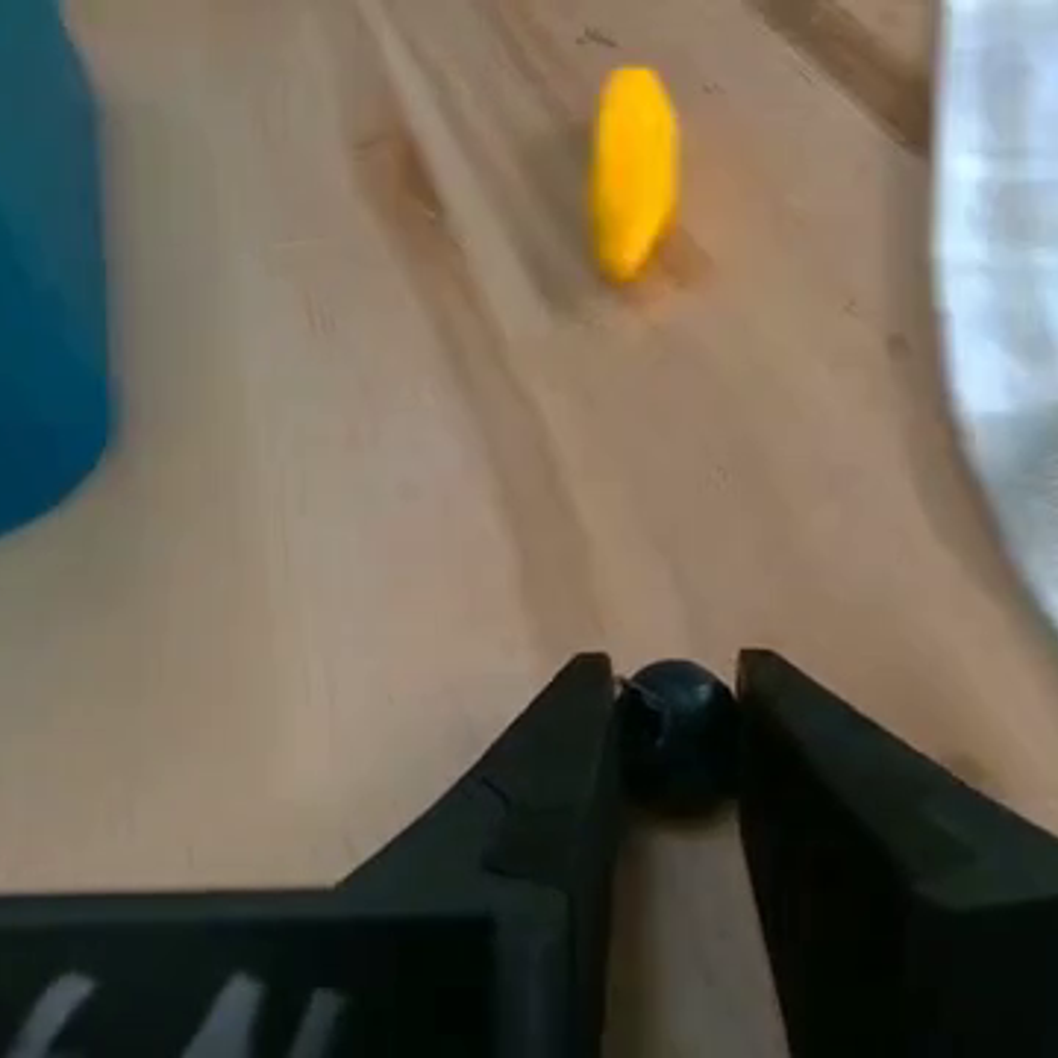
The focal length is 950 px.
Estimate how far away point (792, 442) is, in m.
0.141
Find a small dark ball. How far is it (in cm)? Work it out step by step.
Position in the image: (671, 733)
Endpoints: (675, 659), (683, 818)
Size in pixels = √((683 − 675)² + (818 − 659)²) = 159 px
True size ≈ 1.8 cm
Depth = focal length × true size ÷ size in pixels = 950 × 1.8 ÷ 159 = 10.8 cm
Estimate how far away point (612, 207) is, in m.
0.170
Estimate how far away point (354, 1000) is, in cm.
3.5
